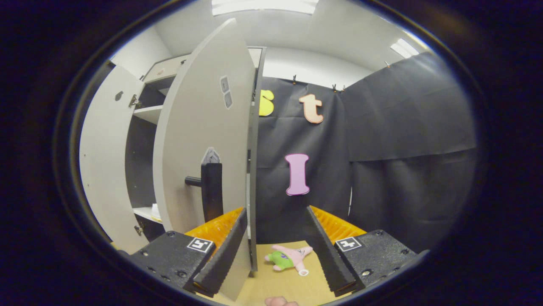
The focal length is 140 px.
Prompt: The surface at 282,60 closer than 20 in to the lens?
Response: no

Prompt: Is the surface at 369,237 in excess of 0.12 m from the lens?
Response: no

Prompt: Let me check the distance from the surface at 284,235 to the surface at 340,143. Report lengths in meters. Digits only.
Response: 0.84

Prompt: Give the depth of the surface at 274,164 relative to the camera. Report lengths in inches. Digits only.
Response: 33

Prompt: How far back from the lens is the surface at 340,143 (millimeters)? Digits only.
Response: 888

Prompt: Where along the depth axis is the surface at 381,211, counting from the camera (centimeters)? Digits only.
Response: 59

